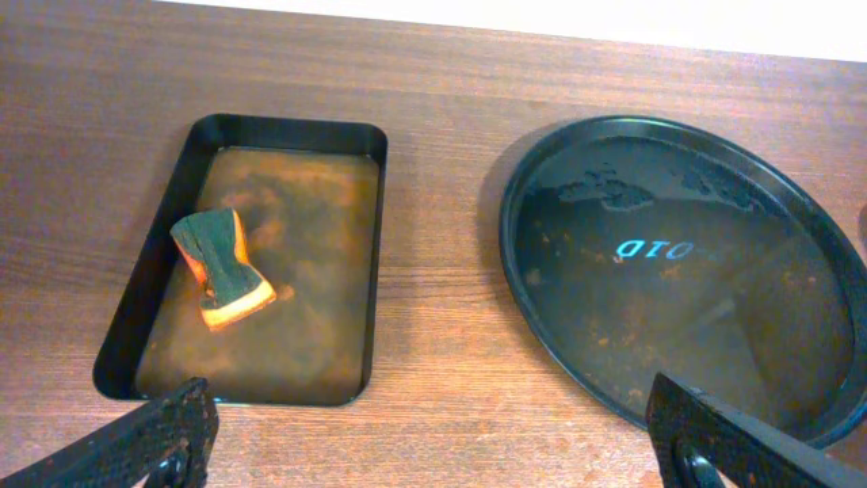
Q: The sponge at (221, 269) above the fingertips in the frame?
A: Yes.
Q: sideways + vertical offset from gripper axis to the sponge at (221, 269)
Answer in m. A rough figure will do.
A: The in-plane displacement from the gripper axis to the sponge at (221, 269) amounts to 0.17 metres left and 0.10 metres down.
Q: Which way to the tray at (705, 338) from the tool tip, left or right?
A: Relative to the gripper, the tray at (705, 338) is on the right.
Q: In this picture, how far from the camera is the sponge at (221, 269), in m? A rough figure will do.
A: The sponge at (221, 269) has a depth from the camera of 0.35 metres.
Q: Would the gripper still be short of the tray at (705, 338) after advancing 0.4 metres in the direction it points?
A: no
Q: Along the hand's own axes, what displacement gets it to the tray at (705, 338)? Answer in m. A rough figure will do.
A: The fingertips will meet the tray at (705, 338) after a gripper-frame move of 0.24 metres right, 0.18 metres down and 0.25 metres forward.
